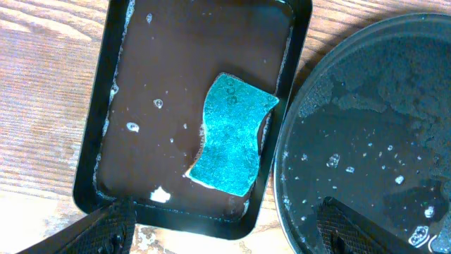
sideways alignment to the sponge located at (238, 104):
right: 12 millimetres
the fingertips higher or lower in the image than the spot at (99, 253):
higher
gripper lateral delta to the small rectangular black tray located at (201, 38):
left: 28 millimetres
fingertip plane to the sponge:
150 millimetres
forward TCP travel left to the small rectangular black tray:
193 millimetres
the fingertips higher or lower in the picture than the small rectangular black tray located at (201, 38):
lower
